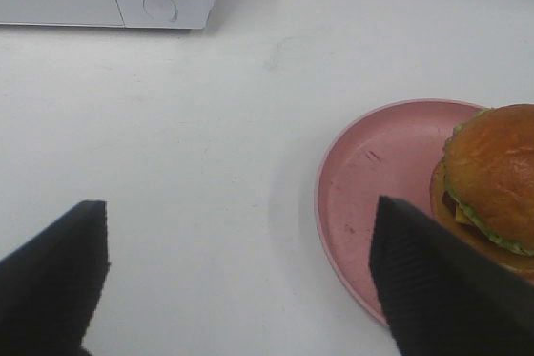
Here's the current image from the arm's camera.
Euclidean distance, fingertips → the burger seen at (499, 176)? 9.4 inches
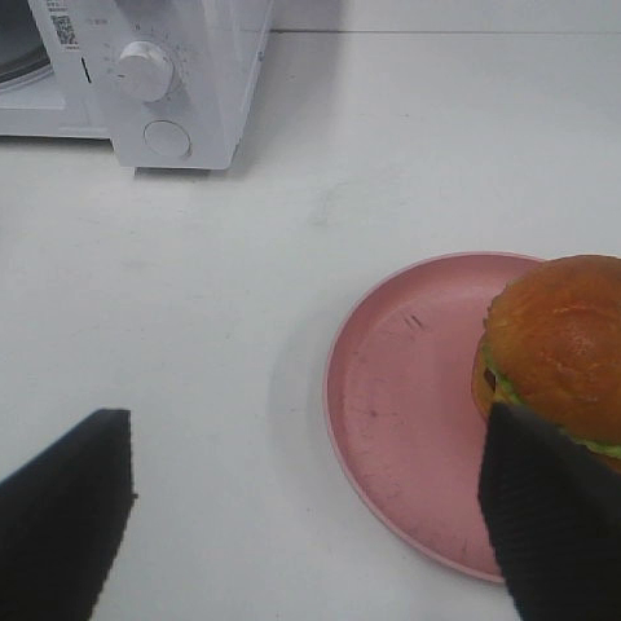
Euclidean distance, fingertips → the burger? 8.8 inches
